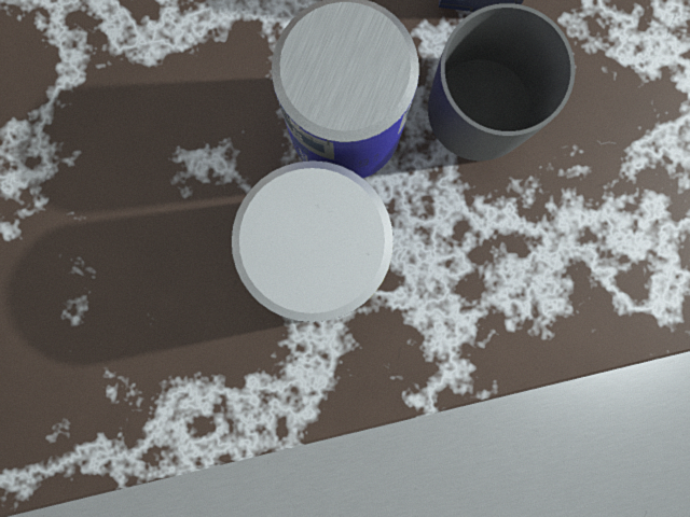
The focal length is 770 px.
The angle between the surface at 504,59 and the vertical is 4°.
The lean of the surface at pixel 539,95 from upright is 2°.
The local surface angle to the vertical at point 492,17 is 1°.
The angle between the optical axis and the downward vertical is 3°.
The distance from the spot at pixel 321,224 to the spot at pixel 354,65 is 7.2 cm.
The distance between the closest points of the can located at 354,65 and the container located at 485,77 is 1.5 cm.
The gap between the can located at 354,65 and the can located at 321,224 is 0.8 cm.
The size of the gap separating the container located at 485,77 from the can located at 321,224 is 6.0 cm.
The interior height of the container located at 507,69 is 7.7 cm.
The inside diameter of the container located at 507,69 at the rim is 6.3 cm.
